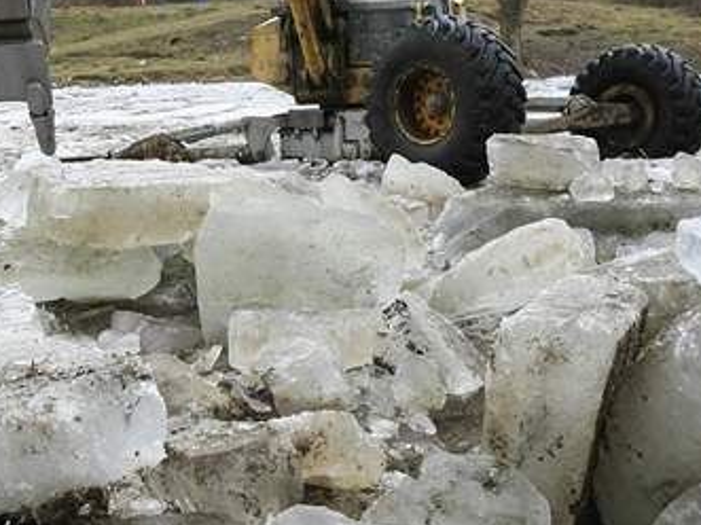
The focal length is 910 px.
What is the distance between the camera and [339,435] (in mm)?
1363

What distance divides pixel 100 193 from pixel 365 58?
400cm

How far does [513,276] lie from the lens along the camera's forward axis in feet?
7.11

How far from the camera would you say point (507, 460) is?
1.18m

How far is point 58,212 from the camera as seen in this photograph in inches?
82.7

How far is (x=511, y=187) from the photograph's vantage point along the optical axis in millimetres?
3638

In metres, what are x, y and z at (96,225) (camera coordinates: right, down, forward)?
(-0.61, -0.09, 2.12)

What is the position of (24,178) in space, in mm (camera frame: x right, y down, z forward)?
(-857, -219, 2304)

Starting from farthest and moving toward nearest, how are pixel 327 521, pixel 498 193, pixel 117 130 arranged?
pixel 117 130 → pixel 498 193 → pixel 327 521

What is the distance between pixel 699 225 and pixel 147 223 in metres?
1.19

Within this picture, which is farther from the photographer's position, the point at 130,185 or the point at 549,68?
the point at 549,68

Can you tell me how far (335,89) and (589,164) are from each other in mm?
2612

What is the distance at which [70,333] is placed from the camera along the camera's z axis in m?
2.14

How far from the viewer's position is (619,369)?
3.88 feet

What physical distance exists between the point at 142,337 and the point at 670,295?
1.14m

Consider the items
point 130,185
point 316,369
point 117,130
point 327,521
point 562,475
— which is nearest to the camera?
point 327,521

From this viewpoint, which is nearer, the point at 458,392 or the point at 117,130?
the point at 458,392

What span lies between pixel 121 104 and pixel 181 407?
10.7m

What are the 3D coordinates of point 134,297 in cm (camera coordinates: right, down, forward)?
(-55, 9, 225)

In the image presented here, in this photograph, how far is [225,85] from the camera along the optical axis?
16.2 m

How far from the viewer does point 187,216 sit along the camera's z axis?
2.13m

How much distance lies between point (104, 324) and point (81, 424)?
121 cm

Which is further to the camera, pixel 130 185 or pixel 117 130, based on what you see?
pixel 117 130
